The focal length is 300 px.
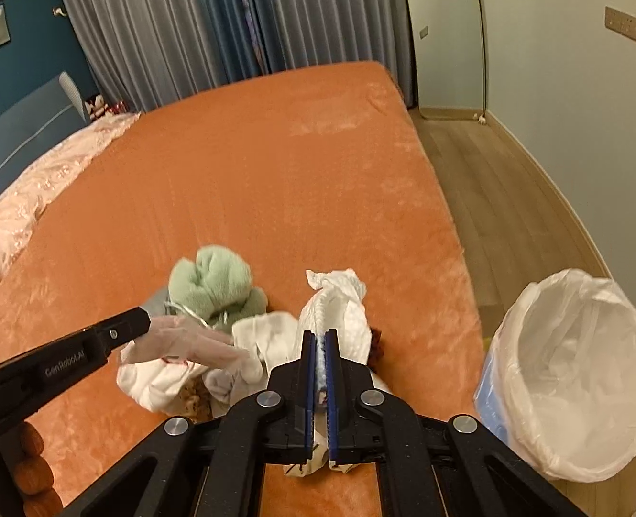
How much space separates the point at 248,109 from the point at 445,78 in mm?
1425

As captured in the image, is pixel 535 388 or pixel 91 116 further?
pixel 91 116

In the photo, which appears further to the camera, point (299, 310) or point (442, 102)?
point (442, 102)

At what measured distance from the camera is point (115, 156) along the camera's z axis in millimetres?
1020

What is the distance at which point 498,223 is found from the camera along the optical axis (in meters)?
1.034

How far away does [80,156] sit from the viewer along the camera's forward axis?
112.3 cm

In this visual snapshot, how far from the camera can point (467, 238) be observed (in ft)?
3.314

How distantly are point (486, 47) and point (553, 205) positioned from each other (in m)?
1.177

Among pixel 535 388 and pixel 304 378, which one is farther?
pixel 535 388

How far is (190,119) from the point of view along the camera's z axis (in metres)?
1.033

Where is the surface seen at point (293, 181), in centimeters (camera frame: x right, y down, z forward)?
(-4.5, -14.5, 54.5)

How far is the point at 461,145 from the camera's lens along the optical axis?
1457mm

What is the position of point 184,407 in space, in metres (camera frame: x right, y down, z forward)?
(-0.135, 0.148, 0.249)

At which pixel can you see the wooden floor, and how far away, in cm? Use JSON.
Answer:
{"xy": [510, 214], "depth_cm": 105.6}

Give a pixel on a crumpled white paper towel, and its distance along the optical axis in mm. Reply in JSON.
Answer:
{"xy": [336, 302], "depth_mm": 153}

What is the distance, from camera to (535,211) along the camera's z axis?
3.414 feet

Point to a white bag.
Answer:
(582, 367)

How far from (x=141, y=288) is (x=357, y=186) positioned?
0.409 metres

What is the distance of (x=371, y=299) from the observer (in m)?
0.346

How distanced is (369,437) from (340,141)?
0.635 metres
